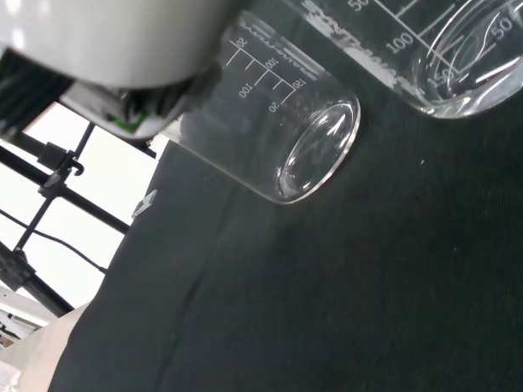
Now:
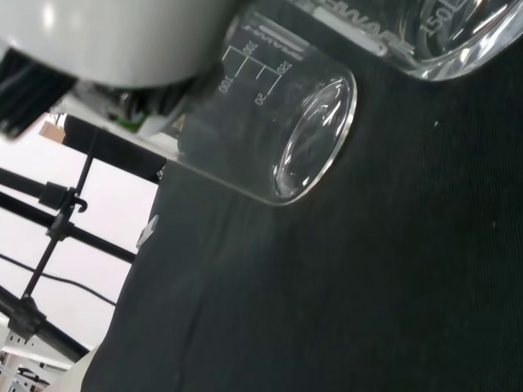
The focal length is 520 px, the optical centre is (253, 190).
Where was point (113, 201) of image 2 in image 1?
[100, 165]
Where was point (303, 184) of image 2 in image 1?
[304, 188]
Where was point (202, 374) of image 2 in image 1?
[194, 340]
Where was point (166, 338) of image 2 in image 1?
[160, 305]
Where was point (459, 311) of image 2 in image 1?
[419, 312]
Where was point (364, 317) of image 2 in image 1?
[344, 308]
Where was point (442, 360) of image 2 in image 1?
[401, 347]
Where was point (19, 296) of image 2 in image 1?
[11, 249]
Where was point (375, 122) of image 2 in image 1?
[373, 147]
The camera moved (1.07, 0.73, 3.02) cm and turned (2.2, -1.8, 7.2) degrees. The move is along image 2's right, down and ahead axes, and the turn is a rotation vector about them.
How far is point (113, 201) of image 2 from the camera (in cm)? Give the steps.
In image 1: (100, 165)
Lens distortion: small
Without the rotation = (100, 165) rotated by (-2.2, 1.8, -7.2) degrees = (117, 203)
Parallax in x = 117 - 113 = 4 px, too small to triangulate
Depth by eye ≈ 229.7 cm
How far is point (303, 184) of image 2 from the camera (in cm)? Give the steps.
In image 1: (304, 188)
Lens distortion: small
Without the rotation = (304, 188) rotated by (-2.2, 1.8, -7.2) degrees = (321, 201)
Parallax in x = 321 - 303 = 18 px
Pixels from centre = 321 - 253 = 68 px
Depth = (focal length · move right - pixels from centre · move ahead) / parallax = (520 · 1.07 - 68 · 3.02) / 18 = (556.4 - 205.36) / 18 = 351.04 / 18 = 19.5 cm
